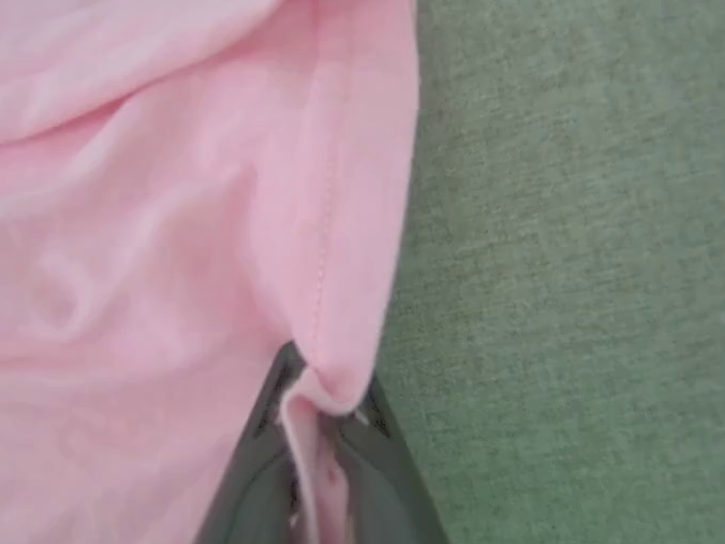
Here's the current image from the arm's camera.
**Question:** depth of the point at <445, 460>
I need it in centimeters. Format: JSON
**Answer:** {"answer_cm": 11.1}

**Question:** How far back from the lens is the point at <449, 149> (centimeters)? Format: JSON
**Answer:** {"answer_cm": 11.9}

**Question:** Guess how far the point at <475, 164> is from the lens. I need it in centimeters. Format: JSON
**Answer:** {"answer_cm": 11.8}

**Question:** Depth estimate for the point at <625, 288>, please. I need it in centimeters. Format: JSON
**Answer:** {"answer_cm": 11.2}

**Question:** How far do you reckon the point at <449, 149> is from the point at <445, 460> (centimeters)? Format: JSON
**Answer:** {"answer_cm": 6.7}

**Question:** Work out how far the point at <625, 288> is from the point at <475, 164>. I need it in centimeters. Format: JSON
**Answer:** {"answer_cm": 4.0}

